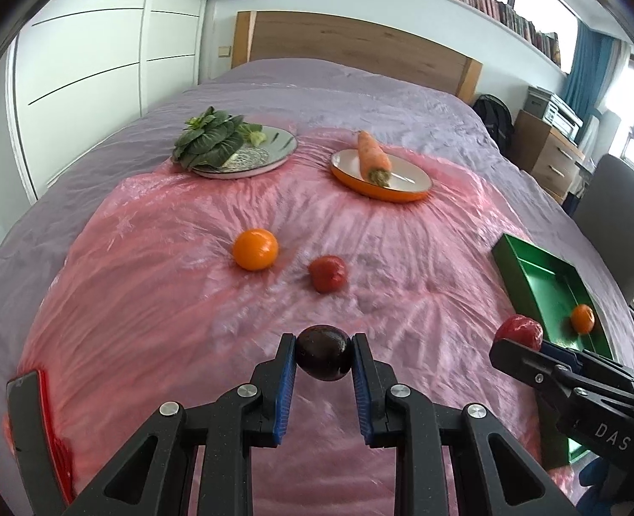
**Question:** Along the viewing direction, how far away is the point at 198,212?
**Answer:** 25.6 centimetres

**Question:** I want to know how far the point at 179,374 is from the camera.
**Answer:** 14.6 centimetres

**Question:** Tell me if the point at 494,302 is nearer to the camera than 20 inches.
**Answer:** Yes

